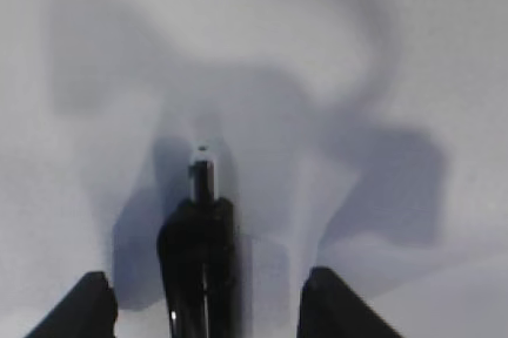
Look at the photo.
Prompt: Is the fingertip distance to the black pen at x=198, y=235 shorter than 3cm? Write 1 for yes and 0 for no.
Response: 1

